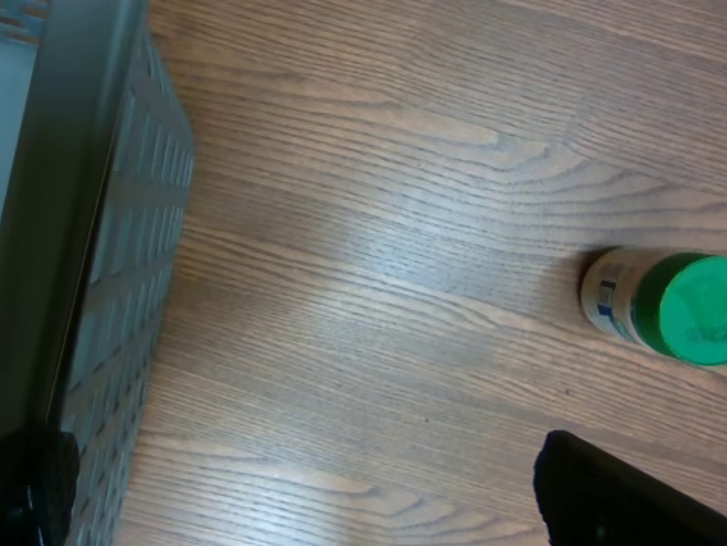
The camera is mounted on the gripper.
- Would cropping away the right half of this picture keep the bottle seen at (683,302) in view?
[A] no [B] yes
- [A]
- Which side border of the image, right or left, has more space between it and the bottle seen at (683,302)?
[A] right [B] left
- [B]
